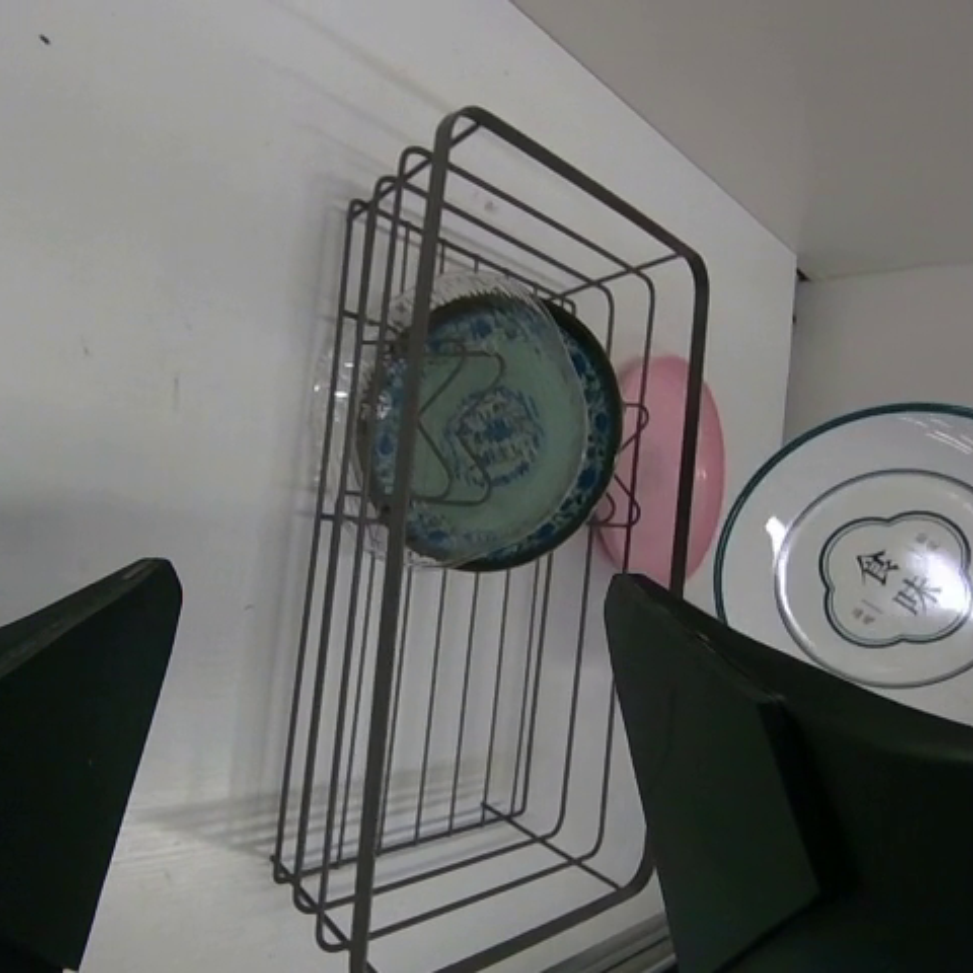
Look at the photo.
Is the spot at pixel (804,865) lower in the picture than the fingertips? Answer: yes
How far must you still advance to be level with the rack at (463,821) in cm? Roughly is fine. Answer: 9
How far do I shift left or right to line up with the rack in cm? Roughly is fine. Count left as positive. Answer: -3
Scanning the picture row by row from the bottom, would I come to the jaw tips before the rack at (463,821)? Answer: no
